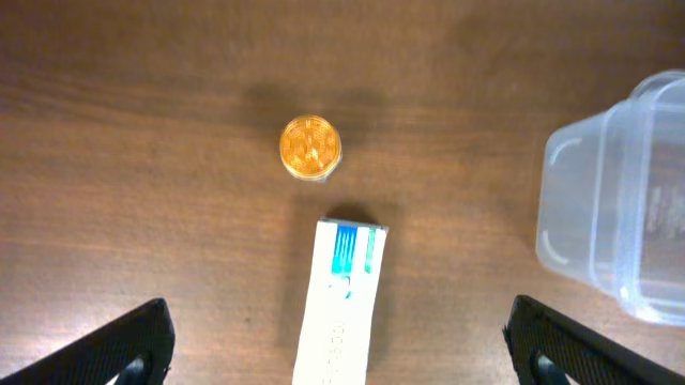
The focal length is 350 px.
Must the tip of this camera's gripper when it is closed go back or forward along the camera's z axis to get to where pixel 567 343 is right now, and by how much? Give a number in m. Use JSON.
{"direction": "back", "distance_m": 0.024}

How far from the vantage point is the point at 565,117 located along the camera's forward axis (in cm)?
28.1

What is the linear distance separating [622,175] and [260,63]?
0.258 metres

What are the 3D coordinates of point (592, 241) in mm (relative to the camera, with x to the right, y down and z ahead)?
(160, 31, 222)

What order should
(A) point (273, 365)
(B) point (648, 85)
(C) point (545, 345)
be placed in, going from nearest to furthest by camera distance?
(C) point (545, 345)
(B) point (648, 85)
(A) point (273, 365)

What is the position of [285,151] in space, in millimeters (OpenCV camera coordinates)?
(-38, -27, 225)

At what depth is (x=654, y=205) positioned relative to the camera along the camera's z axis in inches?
11.05

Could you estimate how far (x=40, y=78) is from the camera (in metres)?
0.270

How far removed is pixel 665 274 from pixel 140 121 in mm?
438

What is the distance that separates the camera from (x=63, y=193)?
0.267m

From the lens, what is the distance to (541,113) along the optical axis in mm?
280

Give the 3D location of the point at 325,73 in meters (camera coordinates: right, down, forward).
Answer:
(-0.015, -0.096, 0.276)

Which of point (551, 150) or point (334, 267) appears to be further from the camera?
point (551, 150)

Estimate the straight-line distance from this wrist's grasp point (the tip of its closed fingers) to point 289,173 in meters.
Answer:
0.189

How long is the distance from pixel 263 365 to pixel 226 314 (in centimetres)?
4.9

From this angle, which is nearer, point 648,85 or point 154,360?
point 154,360

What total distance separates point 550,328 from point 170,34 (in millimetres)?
312

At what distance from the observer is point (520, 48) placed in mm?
282

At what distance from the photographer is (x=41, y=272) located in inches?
10.43

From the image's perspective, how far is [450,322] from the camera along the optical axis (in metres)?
0.273

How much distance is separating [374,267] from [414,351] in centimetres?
8.7

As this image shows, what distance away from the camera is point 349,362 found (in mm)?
237

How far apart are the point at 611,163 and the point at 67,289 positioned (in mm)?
392

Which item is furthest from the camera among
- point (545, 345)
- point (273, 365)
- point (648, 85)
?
point (273, 365)

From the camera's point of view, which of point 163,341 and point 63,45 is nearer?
point 163,341

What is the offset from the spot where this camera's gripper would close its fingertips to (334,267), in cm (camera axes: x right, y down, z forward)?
(-0.6, 1.7, 14.2)

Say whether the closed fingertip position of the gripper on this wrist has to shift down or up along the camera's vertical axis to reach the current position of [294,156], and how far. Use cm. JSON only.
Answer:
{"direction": "up", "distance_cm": 5.7}
